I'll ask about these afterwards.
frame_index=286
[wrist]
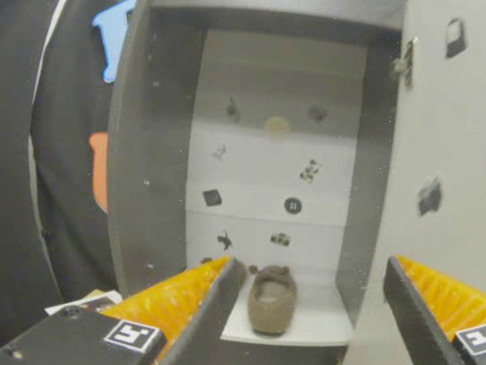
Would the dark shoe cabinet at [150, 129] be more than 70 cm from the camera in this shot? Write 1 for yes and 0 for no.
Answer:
0
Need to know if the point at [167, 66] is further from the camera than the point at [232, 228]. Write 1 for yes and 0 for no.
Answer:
0
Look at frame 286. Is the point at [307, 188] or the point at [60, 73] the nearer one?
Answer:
That's the point at [307, 188].
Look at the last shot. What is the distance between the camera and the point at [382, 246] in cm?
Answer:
I'd estimate 34.8 cm.
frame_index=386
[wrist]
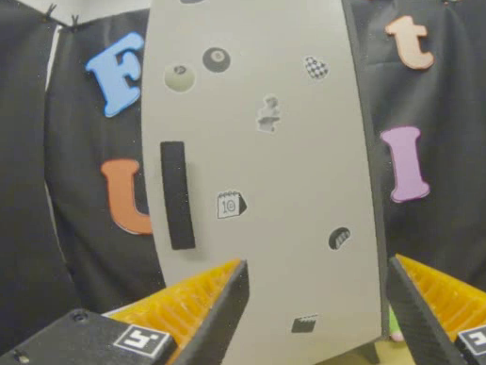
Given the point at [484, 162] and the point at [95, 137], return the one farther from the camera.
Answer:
I'd go with the point at [95, 137].
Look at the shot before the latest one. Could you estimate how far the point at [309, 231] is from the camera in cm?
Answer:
It's about 64.2 cm away.
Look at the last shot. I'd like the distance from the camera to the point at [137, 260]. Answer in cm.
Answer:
I'd estimate 103.8 cm.
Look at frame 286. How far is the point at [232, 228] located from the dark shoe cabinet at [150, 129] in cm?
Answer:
Straight line: 32.0 cm.
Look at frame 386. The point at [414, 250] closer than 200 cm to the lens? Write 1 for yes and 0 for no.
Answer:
1
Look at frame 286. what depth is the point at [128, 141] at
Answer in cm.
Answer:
It's about 38.8 cm away.
